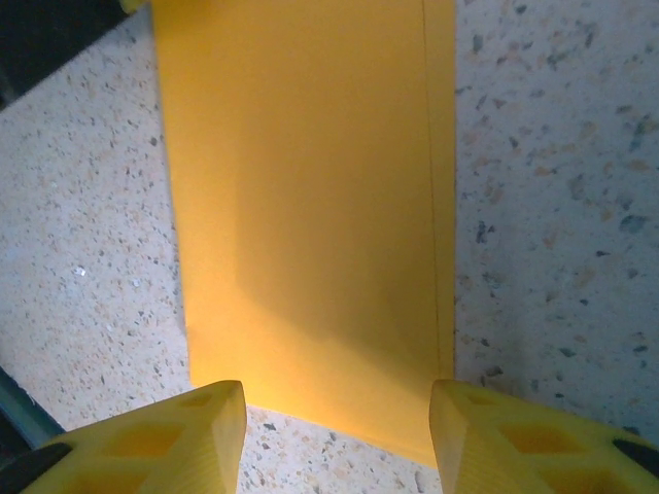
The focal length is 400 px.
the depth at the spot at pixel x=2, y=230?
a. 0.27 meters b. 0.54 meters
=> a
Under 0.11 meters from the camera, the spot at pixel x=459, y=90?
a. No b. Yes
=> b
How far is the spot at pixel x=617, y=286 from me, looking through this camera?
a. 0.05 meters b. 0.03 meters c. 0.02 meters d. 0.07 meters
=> d
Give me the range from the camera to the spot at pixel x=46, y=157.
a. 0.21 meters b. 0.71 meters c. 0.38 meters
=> a
